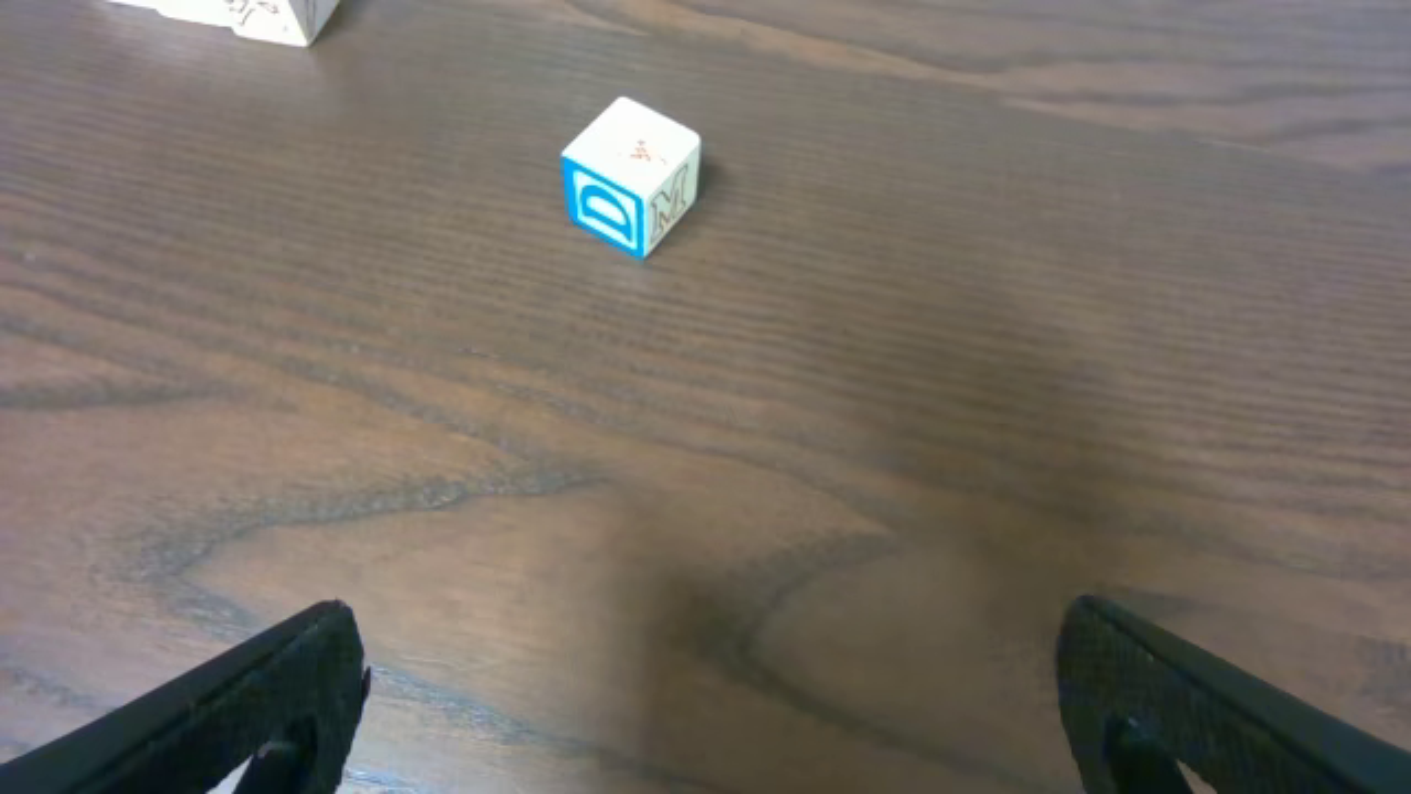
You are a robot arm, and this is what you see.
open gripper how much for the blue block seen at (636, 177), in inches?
~1.7 in
